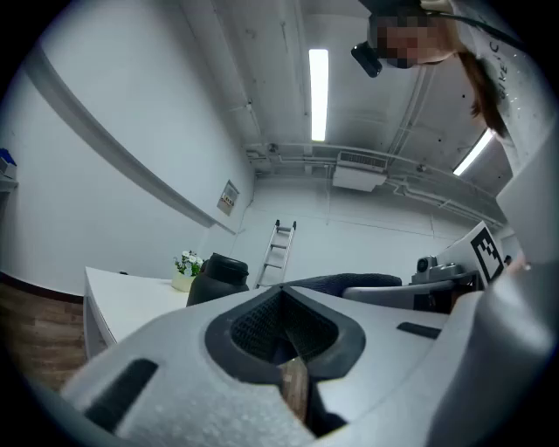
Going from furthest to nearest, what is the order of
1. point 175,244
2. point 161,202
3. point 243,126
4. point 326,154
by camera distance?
point 326,154 > point 243,126 > point 175,244 > point 161,202

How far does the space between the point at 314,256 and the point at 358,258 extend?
87.2 centimetres

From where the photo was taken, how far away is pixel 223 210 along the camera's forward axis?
7.359 feet

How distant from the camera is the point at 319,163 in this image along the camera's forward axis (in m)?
2.581

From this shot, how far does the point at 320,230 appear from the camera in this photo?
2.617 m

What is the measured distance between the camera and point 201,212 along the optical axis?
1.824 m

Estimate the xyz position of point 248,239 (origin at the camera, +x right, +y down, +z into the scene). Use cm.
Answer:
(-65.8, 34.4, 272.2)

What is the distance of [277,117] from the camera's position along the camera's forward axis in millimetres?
1934

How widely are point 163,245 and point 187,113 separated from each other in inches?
65.47

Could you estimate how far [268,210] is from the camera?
2.925m

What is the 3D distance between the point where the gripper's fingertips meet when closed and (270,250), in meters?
2.436

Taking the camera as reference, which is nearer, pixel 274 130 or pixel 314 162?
pixel 274 130

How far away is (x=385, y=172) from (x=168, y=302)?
3.355 m

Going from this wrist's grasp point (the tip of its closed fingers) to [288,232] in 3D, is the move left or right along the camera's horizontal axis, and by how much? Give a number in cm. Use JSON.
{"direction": "right", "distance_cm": 17.4}

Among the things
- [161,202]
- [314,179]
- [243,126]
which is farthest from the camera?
[314,179]

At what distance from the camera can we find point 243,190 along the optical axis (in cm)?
277.0

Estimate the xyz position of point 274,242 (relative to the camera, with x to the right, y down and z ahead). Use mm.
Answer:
(-103, 383, 2641)

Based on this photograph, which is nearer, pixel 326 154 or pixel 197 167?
pixel 197 167

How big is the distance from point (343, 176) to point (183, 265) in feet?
9.151

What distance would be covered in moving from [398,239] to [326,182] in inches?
81.84

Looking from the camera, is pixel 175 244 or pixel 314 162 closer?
pixel 175 244

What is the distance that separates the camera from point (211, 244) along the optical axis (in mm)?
2150

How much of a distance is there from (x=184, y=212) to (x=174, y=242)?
43.0 cm

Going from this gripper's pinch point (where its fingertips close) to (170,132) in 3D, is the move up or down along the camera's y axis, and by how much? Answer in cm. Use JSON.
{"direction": "up", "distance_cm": 105.9}

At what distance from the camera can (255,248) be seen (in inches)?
103.70

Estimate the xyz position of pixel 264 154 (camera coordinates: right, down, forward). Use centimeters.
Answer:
(-33.6, -150.2, 265.4)

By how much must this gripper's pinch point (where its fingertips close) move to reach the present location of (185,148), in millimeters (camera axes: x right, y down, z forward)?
(-1155, -964, 1174)
